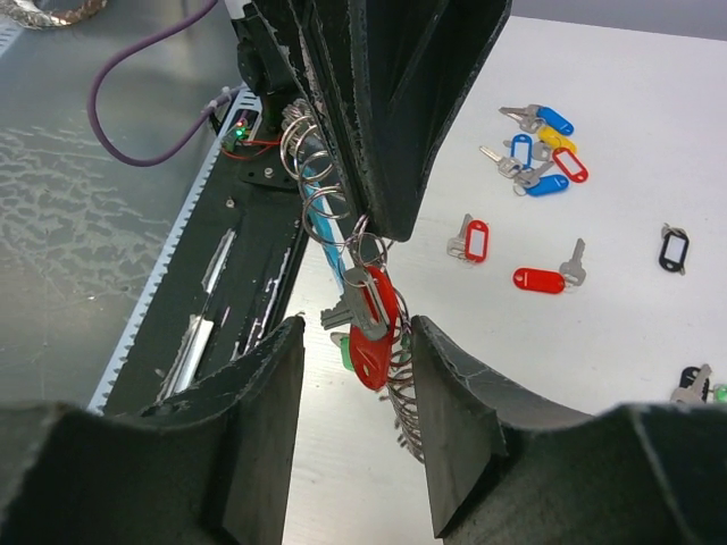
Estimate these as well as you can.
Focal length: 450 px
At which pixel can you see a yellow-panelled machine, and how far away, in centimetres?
Not in this picture
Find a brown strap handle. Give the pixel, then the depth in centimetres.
No brown strap handle visible
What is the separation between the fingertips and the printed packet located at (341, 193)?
Can't see any printed packet
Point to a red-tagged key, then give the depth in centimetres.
(369, 324), 14.6 centimetres
